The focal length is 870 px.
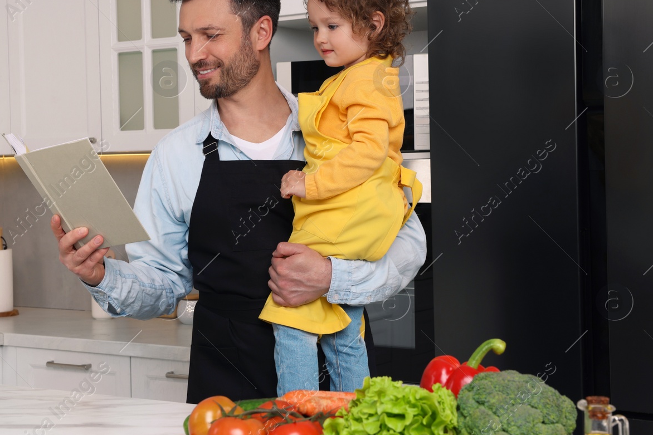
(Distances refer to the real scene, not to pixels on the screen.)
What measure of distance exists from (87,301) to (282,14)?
146cm

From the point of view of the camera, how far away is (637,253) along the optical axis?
1901 mm

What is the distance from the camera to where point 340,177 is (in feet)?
5.05

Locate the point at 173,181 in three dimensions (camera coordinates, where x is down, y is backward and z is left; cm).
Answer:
(-7, -171, 30)

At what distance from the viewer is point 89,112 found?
2922 mm

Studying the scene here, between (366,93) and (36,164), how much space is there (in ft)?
2.07

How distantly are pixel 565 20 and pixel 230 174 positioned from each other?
2.74 ft

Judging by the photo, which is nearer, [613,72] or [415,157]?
[613,72]

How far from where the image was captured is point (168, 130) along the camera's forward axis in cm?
279

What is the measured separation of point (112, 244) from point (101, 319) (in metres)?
1.78

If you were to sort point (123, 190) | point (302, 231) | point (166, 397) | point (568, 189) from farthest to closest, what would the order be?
point (123, 190), point (166, 397), point (568, 189), point (302, 231)

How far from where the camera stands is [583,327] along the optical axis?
1971mm

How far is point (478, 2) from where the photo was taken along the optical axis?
2021 millimetres

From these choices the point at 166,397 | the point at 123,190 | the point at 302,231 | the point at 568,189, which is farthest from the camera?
the point at 123,190

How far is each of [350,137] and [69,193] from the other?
56 centimetres

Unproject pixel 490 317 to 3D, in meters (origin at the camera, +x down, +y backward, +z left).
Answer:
(0.23, -2.06, -0.38)

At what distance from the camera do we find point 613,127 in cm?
190

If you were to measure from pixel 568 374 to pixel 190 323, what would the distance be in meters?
1.35

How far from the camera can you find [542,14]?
1.95 m

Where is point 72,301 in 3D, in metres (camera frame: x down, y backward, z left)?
(0.33, -3.35, 0.99)

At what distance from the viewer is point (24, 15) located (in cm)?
303

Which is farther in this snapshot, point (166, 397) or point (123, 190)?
point (123, 190)

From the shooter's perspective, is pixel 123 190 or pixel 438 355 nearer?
pixel 438 355
